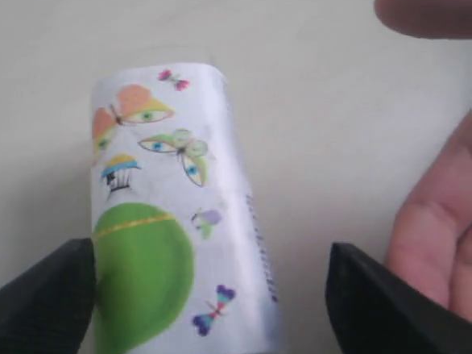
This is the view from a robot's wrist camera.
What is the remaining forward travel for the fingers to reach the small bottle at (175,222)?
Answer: About 1.1 cm along the axis.
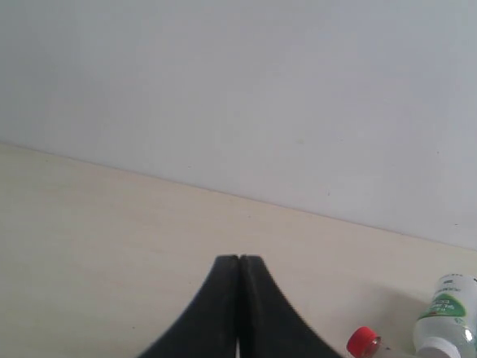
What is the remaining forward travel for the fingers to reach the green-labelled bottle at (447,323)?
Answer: About 24.0 cm along the axis.
